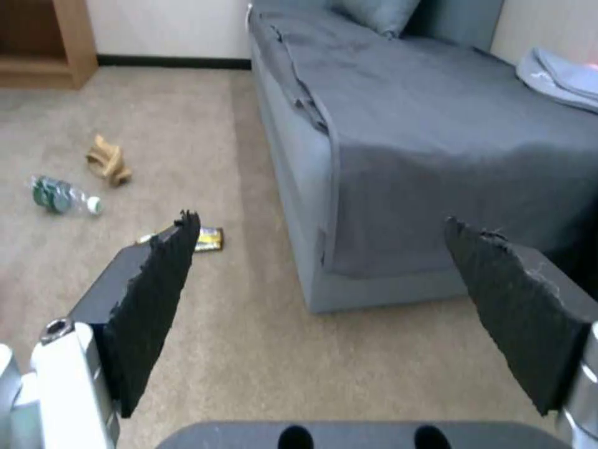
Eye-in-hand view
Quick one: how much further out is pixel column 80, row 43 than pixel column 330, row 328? Pixel column 80, row 43 is 30.8 in farther back.
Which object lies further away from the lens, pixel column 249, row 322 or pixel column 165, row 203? pixel column 165, row 203
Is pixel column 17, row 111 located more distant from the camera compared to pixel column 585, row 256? Yep
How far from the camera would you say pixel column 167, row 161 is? 39.7 in from the camera.
